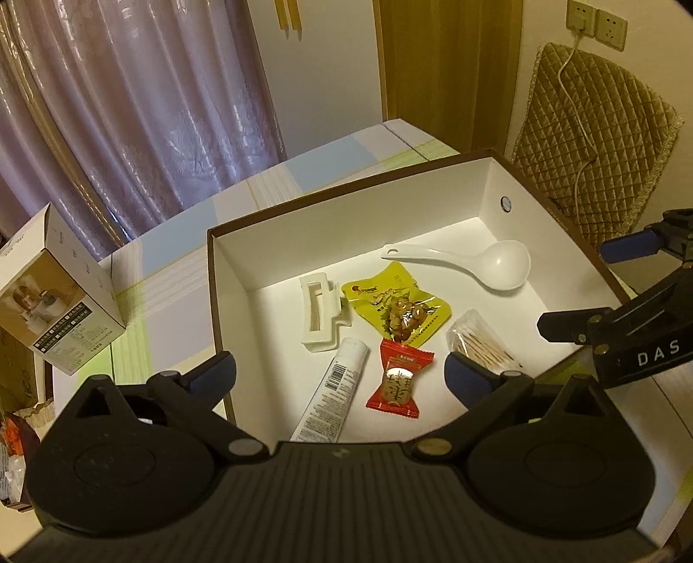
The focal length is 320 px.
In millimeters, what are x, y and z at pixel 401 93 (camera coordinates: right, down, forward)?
(128, -385, 595)

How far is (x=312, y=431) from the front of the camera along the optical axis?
26.9cm

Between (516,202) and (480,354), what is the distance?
0.181 meters

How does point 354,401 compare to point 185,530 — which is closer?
point 185,530

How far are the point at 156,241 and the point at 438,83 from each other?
0.670 m

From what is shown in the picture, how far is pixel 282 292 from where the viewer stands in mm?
393

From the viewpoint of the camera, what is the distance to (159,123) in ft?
3.500

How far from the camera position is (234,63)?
1.040 metres

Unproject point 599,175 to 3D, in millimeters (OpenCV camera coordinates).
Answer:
(652, -254, 591)

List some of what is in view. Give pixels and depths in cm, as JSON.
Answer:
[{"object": "white tube", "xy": [331, 392], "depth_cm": 28.6}, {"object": "red sweet wrapper", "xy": [398, 379], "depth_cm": 28.1}]

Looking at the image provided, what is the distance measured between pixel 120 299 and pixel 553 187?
3.418 ft

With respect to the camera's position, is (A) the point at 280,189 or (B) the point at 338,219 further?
(A) the point at 280,189

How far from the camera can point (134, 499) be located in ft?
0.123

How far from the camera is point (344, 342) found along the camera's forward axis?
12.59 inches

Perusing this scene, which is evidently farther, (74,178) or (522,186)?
(74,178)

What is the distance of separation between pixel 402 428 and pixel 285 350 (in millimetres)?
152

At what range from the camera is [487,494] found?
0.043 metres

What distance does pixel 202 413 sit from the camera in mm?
71
